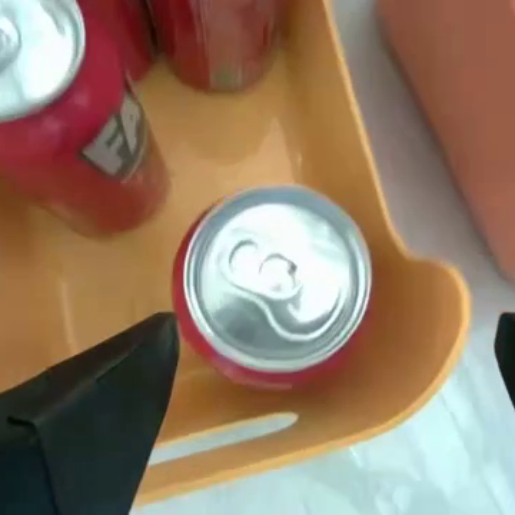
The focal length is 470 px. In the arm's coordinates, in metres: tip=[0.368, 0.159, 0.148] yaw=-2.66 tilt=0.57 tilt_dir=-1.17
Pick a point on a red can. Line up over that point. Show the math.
Red can: at (275, 279)
Where the gripper would land: (335, 342)
Error right in the picture: about -0.018 m
Error up in the picture: about 0.018 m
Picture right, in the arm's axes = (cos(yaw), sin(yaw)) = (cos(-2.66), sin(-2.66)) = (-0.886, -0.463)
Picture up, in the arm's axes = (-sin(yaw), cos(yaw)) = (0.463, -0.886)
Move = error right * picture right + error up * picture up = -0.018 * (-0.886, -0.463) + 0.018 * (0.463, -0.886) = (0.024, -0.008) m
Goal = tip + move = (0.368, 0.159) + (0.024, -0.008) = (0.392, 0.151) m
Distance to move = sqrt(0.024^2 + (-0.008)^2) = 0.025 m
Lined up already (within 0.02 m)? 0.025 >= 0.02, so no
